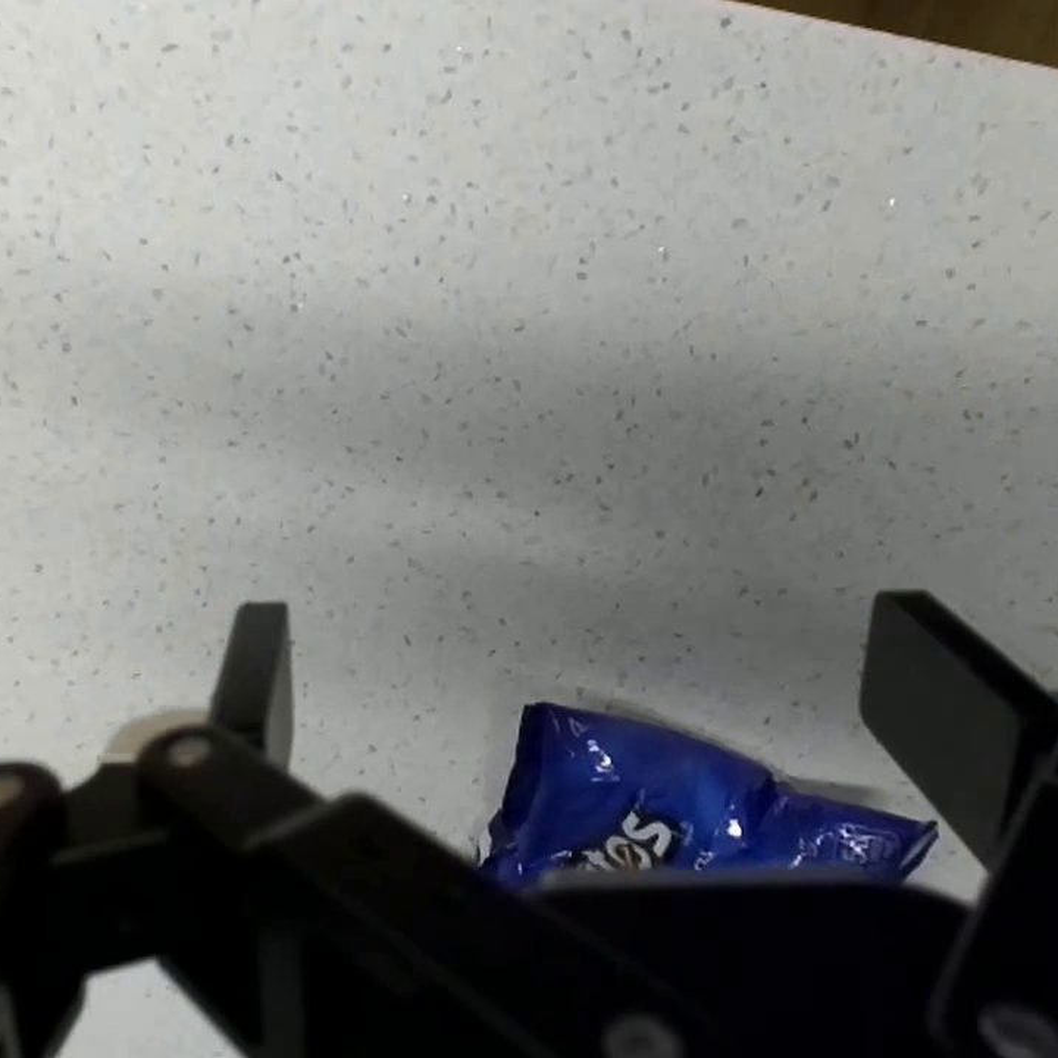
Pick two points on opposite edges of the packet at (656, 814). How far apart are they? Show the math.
Real span ≈ 14.0 cm
Edges: (505, 790), (924, 859)
Span in pixels = √((924 − 505)² + (859 − 790)²) = 425 px
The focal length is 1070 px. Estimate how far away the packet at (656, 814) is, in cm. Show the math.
Distance = focal length × real span / span in pixels = 1070 × 14.0 / 425 = 35.2 cm
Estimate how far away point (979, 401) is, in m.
0.325
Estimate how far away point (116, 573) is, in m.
0.359
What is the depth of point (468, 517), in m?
0.347
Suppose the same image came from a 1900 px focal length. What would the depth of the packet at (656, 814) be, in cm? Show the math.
Distance = focal length × real span / span in pixels = 1900 × 14.0 / 425 = 62.6 cm
